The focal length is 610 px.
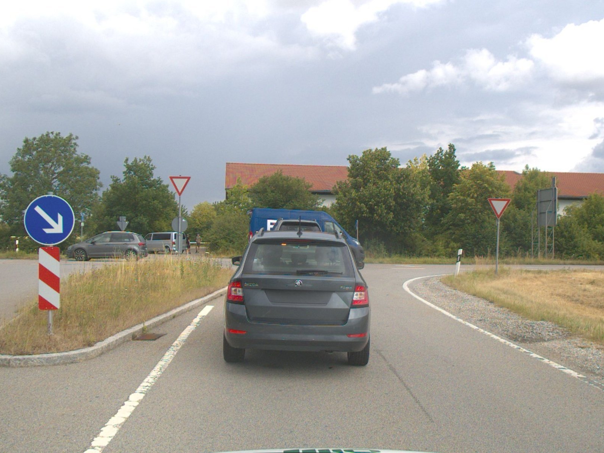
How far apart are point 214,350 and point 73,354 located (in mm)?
1625

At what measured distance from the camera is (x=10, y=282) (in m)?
16.5

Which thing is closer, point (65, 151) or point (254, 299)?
point (254, 299)

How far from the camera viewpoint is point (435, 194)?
53958 mm

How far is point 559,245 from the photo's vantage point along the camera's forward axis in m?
47.8

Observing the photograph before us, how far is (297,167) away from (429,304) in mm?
61935

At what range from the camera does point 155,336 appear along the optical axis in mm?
8281

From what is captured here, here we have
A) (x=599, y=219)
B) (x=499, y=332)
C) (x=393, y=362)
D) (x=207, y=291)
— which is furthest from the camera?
(x=599, y=219)

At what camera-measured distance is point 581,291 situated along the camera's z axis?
1657 centimetres

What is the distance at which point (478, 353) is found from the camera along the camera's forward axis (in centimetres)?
782

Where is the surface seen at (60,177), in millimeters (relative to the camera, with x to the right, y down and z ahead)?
(-18719, -3585, 47053)

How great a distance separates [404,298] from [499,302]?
6.91ft

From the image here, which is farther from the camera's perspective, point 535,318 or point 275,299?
point 535,318

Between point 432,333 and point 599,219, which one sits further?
point 599,219

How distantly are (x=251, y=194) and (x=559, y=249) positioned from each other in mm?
25691

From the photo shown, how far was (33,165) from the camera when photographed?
4247cm

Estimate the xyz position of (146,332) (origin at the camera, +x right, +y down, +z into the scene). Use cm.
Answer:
(-215, 139, 842)

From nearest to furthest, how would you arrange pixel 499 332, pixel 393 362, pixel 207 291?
1. pixel 393 362
2. pixel 499 332
3. pixel 207 291

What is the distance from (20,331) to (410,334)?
5369 mm

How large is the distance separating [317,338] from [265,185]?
47835 millimetres

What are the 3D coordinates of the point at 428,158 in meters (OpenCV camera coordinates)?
(12.52, -6.40, 60.50)

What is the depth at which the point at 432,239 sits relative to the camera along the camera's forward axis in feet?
176

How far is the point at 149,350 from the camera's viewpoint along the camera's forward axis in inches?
289
